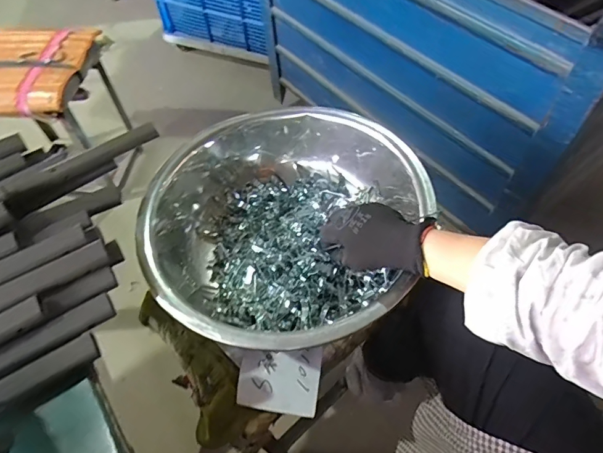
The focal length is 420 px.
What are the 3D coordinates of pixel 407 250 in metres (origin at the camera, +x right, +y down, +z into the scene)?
(0.112, 0.025, 0.443)

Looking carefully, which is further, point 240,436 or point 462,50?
point 462,50

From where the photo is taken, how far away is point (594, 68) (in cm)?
65.2

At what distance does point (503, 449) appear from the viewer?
1.416 feet

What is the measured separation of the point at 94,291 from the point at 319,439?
2.440 feet

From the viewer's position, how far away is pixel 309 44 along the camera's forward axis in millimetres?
1254

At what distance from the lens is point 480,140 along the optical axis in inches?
36.46

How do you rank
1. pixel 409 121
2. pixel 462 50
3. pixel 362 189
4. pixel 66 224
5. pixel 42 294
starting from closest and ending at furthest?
pixel 42 294 < pixel 66 224 < pixel 362 189 < pixel 462 50 < pixel 409 121

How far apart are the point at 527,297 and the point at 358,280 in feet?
0.732

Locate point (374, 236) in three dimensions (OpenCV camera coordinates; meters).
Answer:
(0.081, 0.011, 0.468)

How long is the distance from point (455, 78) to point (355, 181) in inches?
15.75

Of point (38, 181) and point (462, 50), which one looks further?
point (462, 50)

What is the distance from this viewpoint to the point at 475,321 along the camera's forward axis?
0.416 metres

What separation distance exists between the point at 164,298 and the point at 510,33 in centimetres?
71.7

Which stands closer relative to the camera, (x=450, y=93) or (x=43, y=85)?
(x=450, y=93)

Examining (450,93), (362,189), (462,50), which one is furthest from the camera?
(450,93)

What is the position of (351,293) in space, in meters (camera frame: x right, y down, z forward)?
(0.065, 0.088, 0.550)

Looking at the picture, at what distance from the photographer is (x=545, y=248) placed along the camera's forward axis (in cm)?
37.8

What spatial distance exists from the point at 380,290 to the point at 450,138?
607 mm

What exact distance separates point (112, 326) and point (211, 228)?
26.35 inches

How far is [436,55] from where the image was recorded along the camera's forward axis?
897mm

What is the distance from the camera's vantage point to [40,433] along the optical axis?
38.8 centimetres

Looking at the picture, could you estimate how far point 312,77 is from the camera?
1.357 metres
